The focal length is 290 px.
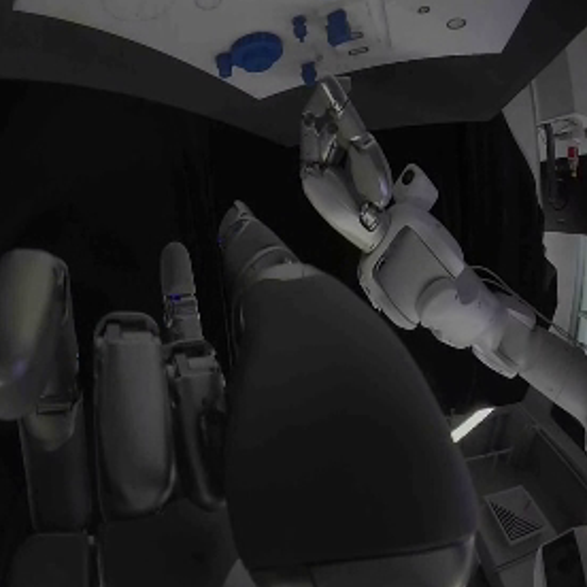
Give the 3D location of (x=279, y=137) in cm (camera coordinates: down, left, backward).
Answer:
(-35.6, 3.0, -77.3)

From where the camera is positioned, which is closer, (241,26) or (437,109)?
(241,26)

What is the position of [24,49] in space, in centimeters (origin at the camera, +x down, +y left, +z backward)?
(-18.9, 23.3, -14.8)

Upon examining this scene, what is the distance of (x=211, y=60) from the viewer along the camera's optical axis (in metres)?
0.302

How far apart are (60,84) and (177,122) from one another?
0.243 metres

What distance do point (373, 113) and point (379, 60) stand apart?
0.865 ft

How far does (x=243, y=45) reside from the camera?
0.880 feet

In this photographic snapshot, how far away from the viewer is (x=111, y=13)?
0.167 meters

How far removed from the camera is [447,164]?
1.198 metres

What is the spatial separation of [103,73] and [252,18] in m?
0.179

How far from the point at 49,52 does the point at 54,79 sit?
0.170ft

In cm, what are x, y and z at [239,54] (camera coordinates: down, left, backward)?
(-21.9, 5.3, -28.0)

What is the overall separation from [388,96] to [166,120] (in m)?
0.416

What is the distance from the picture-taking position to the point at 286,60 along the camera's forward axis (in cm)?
34.2

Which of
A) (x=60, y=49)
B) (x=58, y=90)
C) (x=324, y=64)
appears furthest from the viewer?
(x=324, y=64)

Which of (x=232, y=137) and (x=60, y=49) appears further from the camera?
(x=232, y=137)

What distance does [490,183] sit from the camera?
1237 mm

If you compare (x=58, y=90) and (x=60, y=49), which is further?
(x=58, y=90)

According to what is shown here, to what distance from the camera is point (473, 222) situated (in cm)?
123.5

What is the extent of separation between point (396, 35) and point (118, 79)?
13.28 inches

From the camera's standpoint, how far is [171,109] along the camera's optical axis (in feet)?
1.409

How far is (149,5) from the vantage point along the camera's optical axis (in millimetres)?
178

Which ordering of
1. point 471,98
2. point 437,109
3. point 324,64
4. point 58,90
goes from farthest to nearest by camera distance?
point 437,109, point 471,98, point 324,64, point 58,90
